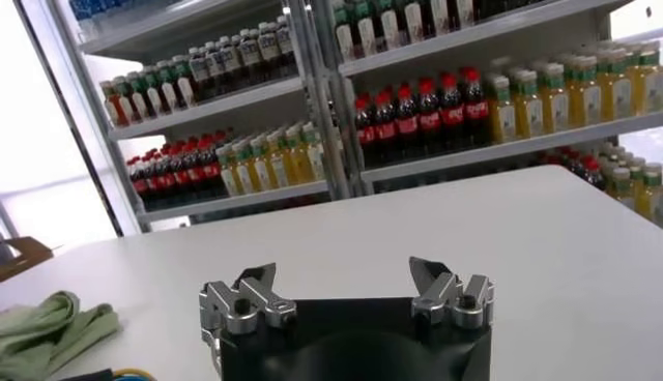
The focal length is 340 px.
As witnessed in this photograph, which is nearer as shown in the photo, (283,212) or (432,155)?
(283,212)

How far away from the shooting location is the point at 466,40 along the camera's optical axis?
1.019m

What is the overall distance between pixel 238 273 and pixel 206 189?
3.045 ft

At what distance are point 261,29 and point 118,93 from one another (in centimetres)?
65.8

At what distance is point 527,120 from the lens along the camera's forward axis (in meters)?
1.018

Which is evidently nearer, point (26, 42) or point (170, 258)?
point (170, 258)

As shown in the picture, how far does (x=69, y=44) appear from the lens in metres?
2.001

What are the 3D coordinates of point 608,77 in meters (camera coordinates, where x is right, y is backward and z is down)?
(0.765, -0.952, -0.328)

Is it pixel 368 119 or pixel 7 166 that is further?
pixel 7 166

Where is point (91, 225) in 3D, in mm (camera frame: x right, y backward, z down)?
(-1756, -2458, 222)

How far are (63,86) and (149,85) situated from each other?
4.129ft

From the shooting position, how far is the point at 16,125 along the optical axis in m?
2.312

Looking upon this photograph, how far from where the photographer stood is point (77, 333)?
443mm

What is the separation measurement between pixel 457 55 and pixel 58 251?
118.52 inches

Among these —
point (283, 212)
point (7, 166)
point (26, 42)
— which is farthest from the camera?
point (7, 166)

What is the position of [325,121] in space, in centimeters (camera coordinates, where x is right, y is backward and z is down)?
(-2.9, -106.5, -22.5)

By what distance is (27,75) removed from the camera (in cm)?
217.0

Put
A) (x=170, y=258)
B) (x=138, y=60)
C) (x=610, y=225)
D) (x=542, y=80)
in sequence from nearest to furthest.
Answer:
1. (x=610, y=225)
2. (x=170, y=258)
3. (x=542, y=80)
4. (x=138, y=60)

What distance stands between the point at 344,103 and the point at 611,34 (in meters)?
0.966

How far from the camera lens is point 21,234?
103.63 inches

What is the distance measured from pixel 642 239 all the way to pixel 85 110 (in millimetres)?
2635

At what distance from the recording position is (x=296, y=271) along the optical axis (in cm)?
48.8

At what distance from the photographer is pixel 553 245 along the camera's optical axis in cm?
39.4
